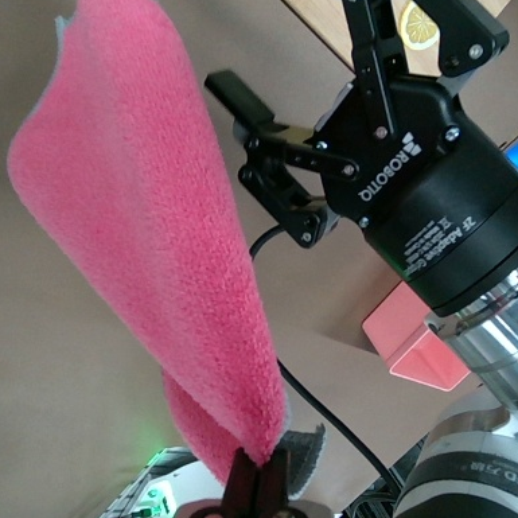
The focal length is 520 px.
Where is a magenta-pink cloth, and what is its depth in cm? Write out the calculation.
Pixel: (117, 168)
Edge pixels: (68, 23), (220, 478)
Apparent span = sqrt((220 - 68)^2 + (478 - 23)^2) = 480 px
Real span: about 16.1 cm
Distance = focal length * real span / apparent span = 520 * 16.1 / 480 = 17.4 cm
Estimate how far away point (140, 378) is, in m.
0.714
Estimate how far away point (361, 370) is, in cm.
99.7
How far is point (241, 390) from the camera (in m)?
0.150
